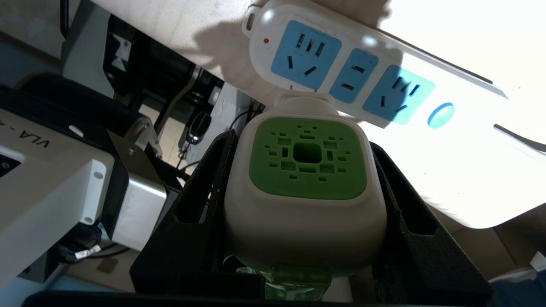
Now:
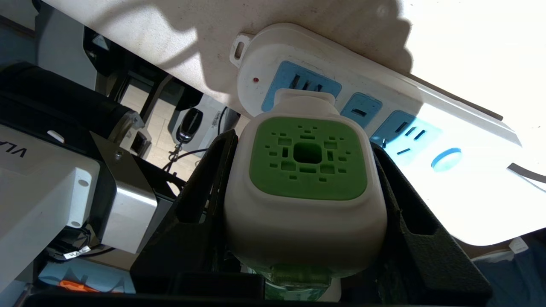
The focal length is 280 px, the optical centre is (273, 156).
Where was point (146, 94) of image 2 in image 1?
[158, 112]
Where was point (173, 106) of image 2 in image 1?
[183, 125]
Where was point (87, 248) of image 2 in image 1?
[97, 247]
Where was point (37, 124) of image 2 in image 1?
[60, 121]
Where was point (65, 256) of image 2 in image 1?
[76, 255]
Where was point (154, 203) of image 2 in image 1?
[164, 195]
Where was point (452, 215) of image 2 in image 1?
[453, 189]
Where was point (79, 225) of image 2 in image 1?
[92, 221]
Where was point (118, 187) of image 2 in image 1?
[131, 179]
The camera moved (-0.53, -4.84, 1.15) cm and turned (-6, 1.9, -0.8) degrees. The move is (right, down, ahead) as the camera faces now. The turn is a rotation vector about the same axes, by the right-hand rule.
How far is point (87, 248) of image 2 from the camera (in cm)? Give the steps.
Same point in image 1: (97, 247)
Lens distortion: small
With the camera's turn undone = (97, 247) rotated by (6, -1.9, 0.8) degrees = (88, 215)
Disparity in y = 215 − 248 = -33 px
Pixels from centre = 215 − 156 = 59 px
Depth = (focal length × move down − pixels from centre × move ahead) / disparity = (280 × (-4.84) − 59 × 1.15) / (-33) = (-1355.2 − 67.85) / (-33) = -1423.05 / (-33) = 43.1 cm
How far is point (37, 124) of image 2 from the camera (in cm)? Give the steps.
Same point in image 1: (60, 121)
Lens distortion: small
With the camera's turn undone = (60, 121) rotated by (6, -1.9, 0.8) degrees = (41, 86)
Disparity in y = 86 − 124 = -38 px
Pixels from centre = 86 − 156 = -70 px
Depth = (focal length × move down − pixels from centre × move ahead) / disparity = (280 × (-4.84) − (-70) × 1.15) / (-38) = (-1355.2 − (-80.5)) / (-38) = -1274.7 / (-38) = 33.5 cm
